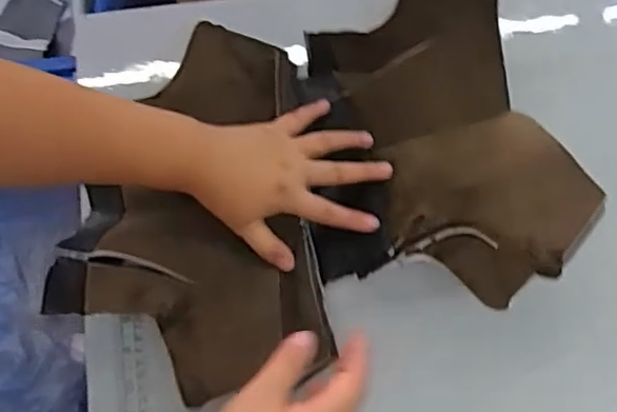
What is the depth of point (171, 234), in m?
0.496
